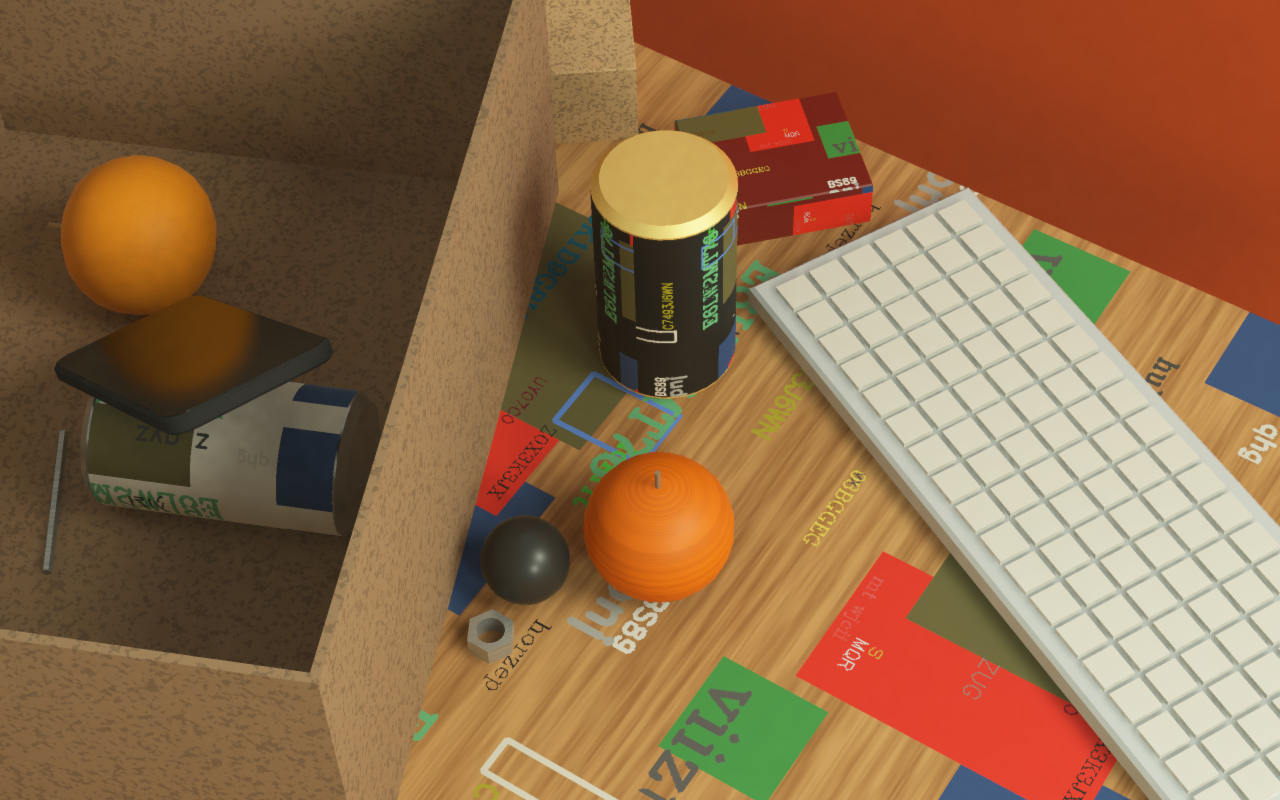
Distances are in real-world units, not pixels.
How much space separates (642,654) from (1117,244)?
0.67m

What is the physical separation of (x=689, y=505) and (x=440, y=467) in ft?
0.36

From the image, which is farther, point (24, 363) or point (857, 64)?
point (857, 64)

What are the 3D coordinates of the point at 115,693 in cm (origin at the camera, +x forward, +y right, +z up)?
(87.7, -19.4, -10.8)

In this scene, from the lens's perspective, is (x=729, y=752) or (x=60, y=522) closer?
(x=729, y=752)

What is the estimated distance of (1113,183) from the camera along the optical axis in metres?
1.55

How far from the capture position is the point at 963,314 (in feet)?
3.74

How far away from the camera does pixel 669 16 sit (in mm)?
1690

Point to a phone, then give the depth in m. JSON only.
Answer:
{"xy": [192, 363], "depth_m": 1.004}

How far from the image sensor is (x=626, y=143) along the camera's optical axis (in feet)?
3.51

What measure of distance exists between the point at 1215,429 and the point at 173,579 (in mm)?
488

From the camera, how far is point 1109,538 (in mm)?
1060

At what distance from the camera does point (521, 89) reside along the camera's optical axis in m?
1.08

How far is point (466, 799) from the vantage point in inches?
39.60

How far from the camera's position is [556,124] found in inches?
48.33

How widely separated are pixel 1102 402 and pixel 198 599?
42.6cm

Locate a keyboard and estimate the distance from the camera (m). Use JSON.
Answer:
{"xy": [1056, 488], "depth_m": 1.077}

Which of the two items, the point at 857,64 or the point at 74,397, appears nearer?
the point at 74,397

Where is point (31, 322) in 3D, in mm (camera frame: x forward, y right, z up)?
(1169, -299, 38)
